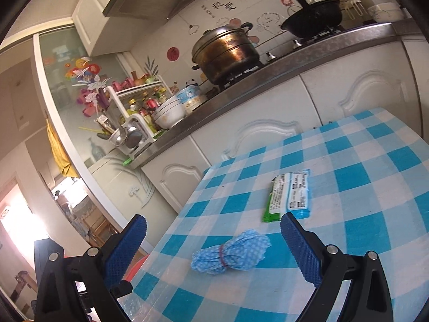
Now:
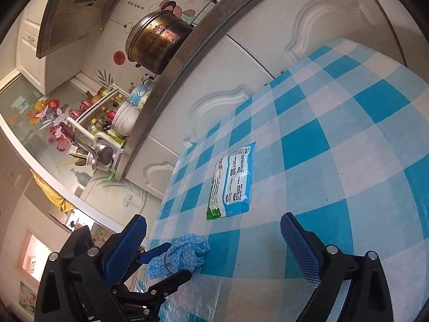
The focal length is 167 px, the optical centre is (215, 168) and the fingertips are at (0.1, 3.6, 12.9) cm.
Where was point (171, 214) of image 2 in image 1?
[206, 214]
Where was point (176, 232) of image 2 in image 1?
[215, 230]
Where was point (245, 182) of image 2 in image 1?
[306, 195]
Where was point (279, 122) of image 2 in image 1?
[331, 159]
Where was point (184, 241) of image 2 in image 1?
[248, 236]
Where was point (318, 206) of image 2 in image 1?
[365, 215]
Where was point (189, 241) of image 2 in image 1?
[256, 236]
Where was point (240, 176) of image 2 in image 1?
[302, 190]
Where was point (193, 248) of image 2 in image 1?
[263, 242]
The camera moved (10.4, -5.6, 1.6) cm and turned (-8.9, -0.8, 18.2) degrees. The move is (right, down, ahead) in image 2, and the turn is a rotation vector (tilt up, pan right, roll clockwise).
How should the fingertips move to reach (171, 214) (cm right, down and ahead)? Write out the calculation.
In image 1: (206, 214)
Lens distortion: small
Without the rotation = (206, 214) rotated by (8.9, 0.8, -18.2) degrees = (219, 188)
Shift in x = 219 − 171 = 48 px
Pixels from centre = 219 − 215 = 4 px
Depth = (focal length × move right − pixels from centre × move ahead) / shift = (167 × 10.4 − 4 × 1.6) / 48 = (1736.8 − 6.4) / 48 = 1730.4 / 48 = 36.1 cm
Right of the camera ≈ -9.8 cm
Down from the camera ≈ 10.4 cm
Offset = (right, down, depth) − fingertips = (-9.8, 10.4, 36.1) − (0.1, 3.6, 12.9) = (-9.9, 6.8, 23.2) cm
Between the fingers? no
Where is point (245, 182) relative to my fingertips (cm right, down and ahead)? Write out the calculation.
In image 1: (306, 195)
Lens distortion: too large to triangulate
Depth ≈ 20.2 cm
Right of the camera = (x − centre x) × depth / focal length = (245 − 215) × 20.2 / 167 = 3.6 cm
Down from the camera = (y − centre y) × depth / focal length = (182 − 168) × 20.2 / 167 = 1.7 cm
Offset = (right, down, depth) − fingertips = (3.6, 1.7, 20.2) − (0.1, 3.6, 12.9) = (3.5, -1.9, 7.3) cm
Between the fingers? no
